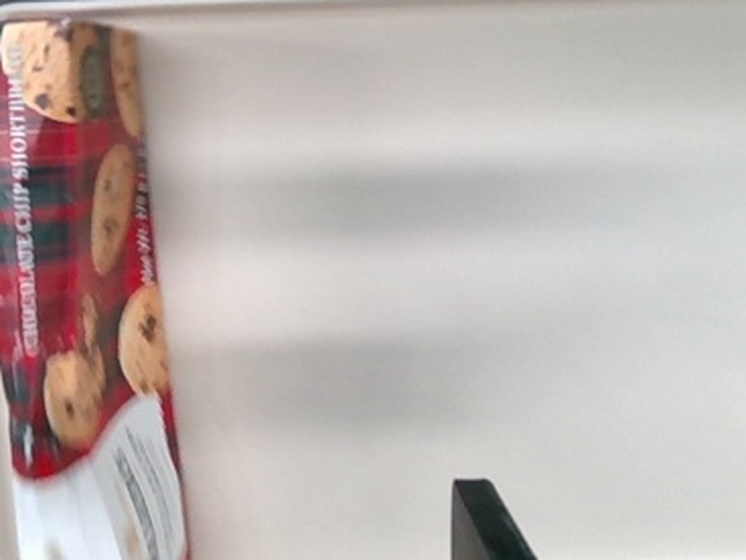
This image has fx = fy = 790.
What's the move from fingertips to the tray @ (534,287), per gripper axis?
123 mm to the right, 1 mm up and 173 mm forward, gripper frame.

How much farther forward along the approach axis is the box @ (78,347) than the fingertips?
Something like 98 mm.

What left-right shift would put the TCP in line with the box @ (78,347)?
For the box @ (78,347): 53 mm to the left.

